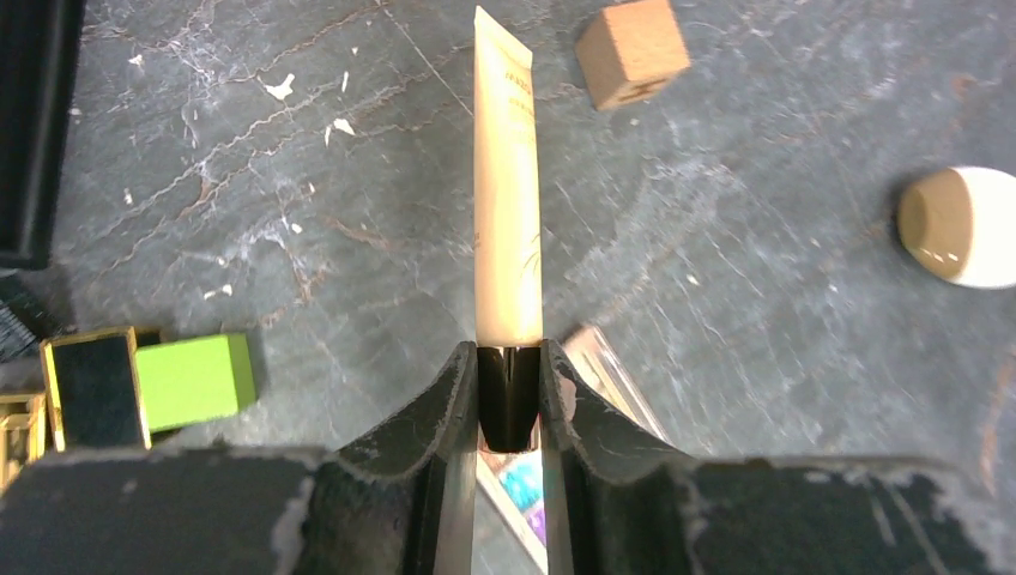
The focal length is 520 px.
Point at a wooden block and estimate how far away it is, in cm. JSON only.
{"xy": [629, 48], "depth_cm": 19.6}
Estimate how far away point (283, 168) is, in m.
0.187
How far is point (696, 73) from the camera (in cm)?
23.9
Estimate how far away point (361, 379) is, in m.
0.189
